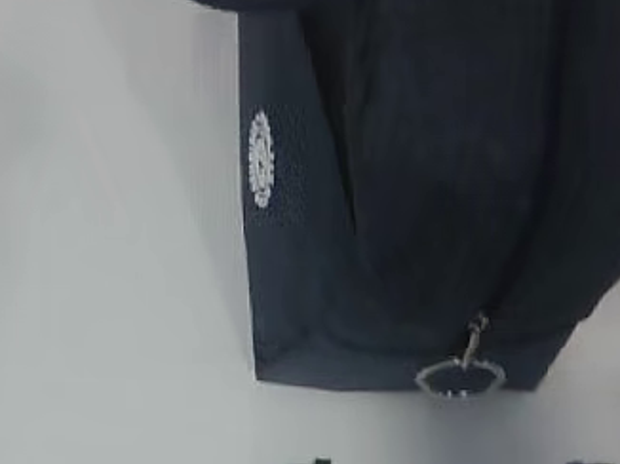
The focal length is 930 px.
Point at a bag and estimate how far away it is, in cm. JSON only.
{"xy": [482, 46], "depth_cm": 21.8}
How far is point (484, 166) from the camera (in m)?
0.230
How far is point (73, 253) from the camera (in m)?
0.379
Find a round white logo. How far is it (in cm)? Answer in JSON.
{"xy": [259, 135], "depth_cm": 33.4}
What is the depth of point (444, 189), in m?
0.235
